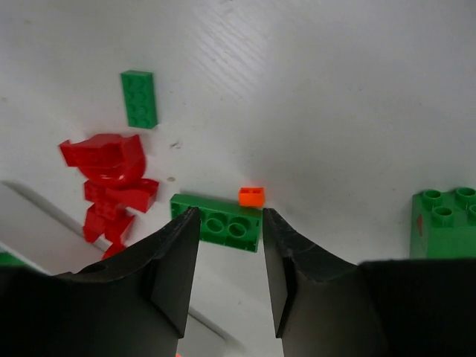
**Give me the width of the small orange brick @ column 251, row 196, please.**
1.6 cm.

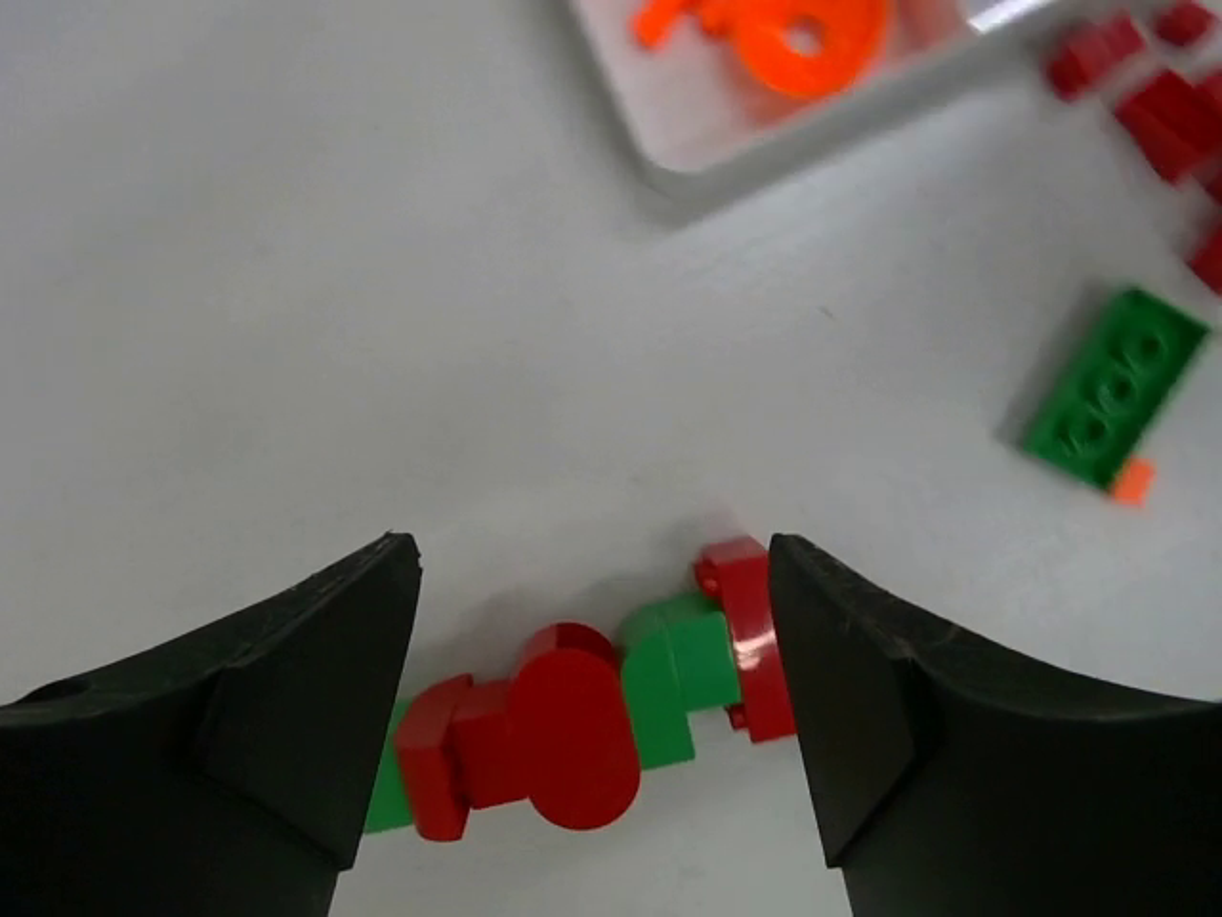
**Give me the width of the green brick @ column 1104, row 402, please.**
3.3 cm.

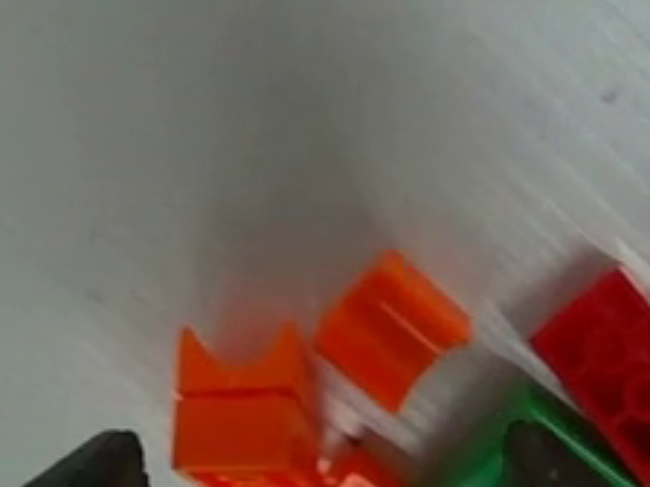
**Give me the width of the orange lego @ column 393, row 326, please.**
1.7 cm.

